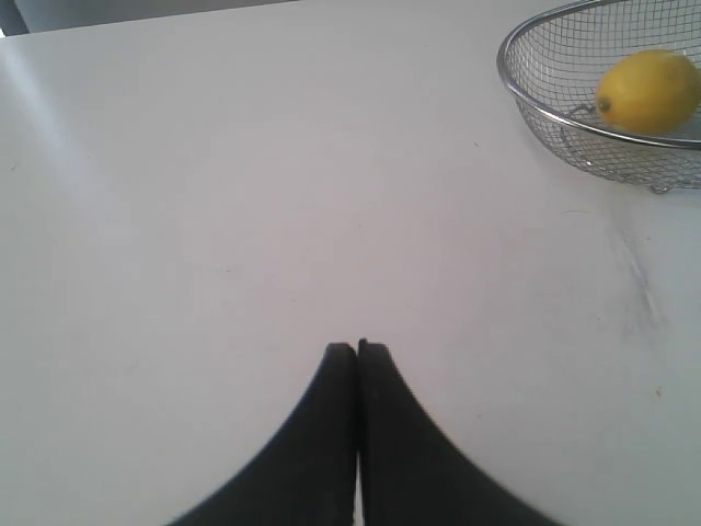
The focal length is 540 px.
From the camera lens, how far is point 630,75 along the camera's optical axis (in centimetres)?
35.4

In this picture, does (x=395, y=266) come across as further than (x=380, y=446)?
Yes

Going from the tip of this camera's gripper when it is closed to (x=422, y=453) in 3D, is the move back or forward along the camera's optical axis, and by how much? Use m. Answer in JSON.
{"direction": "back", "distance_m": 0.044}

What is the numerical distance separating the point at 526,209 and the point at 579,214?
0.032m

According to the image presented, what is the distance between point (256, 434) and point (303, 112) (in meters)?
0.297

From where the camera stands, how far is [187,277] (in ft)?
1.068

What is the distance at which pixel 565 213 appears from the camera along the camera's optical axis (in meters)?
0.342

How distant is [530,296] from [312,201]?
15.8 centimetres

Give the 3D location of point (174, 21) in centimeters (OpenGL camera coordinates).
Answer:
(-21.1, 26.4, -66.0)

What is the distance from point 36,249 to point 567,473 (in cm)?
33.5

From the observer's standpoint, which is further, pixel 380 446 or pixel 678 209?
pixel 678 209

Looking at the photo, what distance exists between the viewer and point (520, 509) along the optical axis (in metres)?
0.063

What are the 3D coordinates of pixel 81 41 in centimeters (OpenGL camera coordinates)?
(-31.1, 23.0, -63.4)

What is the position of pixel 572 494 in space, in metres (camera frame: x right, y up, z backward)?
(0.088, -0.101, -0.215)

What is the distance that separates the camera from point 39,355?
29.0 centimetres

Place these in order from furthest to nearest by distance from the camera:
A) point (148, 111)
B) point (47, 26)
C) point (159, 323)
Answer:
point (47, 26) > point (148, 111) > point (159, 323)

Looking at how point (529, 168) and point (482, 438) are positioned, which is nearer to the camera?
point (482, 438)

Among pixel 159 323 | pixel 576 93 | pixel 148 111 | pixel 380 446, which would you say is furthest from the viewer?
pixel 148 111

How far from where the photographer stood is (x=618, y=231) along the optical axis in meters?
0.326

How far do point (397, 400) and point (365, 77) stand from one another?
0.452m

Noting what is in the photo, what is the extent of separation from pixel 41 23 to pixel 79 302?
69.8cm

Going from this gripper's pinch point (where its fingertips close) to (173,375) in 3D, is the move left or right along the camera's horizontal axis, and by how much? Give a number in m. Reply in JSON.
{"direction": "left", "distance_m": 0.090}

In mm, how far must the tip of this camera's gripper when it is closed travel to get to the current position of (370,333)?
164

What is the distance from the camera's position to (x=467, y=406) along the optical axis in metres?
0.248

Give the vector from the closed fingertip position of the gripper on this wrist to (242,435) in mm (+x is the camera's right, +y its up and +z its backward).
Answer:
(-50, -57, -126)

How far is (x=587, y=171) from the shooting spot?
0.360m

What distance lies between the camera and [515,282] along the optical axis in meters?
0.302
